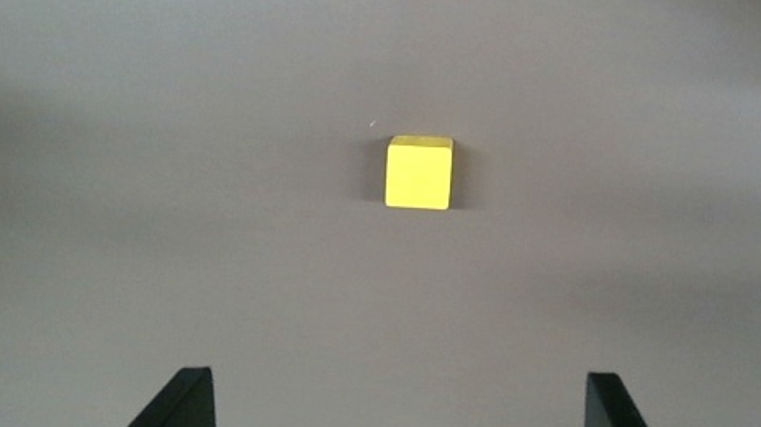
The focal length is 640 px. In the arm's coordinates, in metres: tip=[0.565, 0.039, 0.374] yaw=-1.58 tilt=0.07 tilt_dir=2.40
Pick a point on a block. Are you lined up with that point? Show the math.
Block: at (419, 172)
Spot straight below the gripper: (448, 166)
Error right in the picture ≈ -0.022 m
Error up in the picture ≈ -0.005 m
Picture right, in the arm's axes = (cos(yaw), sin(yaw)) = (cos(-1.58), sin(-1.58)) = (-0.009, -1.000)
Picture up, in the arm's axes = (-sin(yaw), cos(yaw)) = (1.000, -0.009)
Move = error right × picture right + error up × picture up = -0.022 × (-0.009, -1.000) + (-0.005) × (1.000, -0.009) = (-0.005, 0.022) m
New position = tip + move = (0.565, 0.039) + (-0.005, 0.022) = (0.560, 0.061) m
Length of the move = √((-0.005)² + 0.022²) = 0.023 m
Lined up (within 0.02 m)? 0.023 ≥ 0.02, so no
